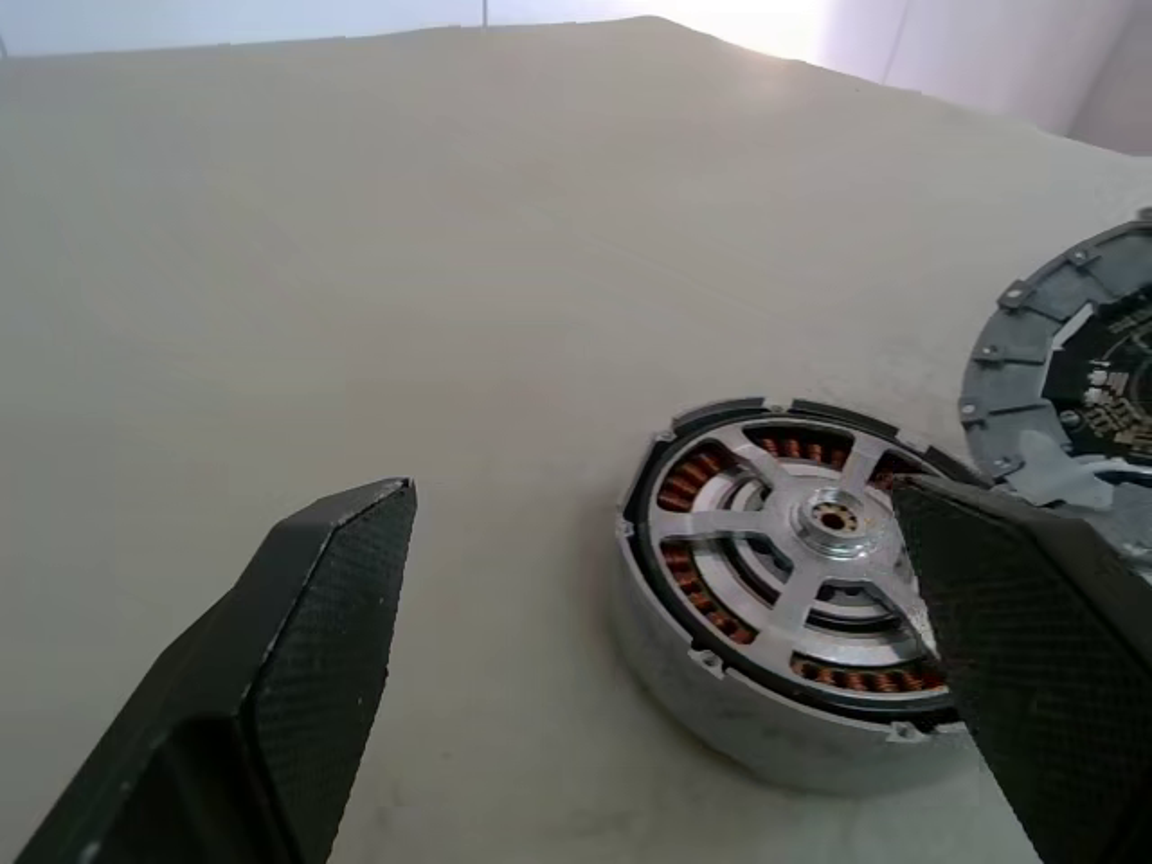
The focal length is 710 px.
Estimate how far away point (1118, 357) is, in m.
0.151
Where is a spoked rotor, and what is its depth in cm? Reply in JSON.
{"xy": [810, 542], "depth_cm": 15.8}
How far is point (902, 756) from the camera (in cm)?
13.1
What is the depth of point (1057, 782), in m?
0.067
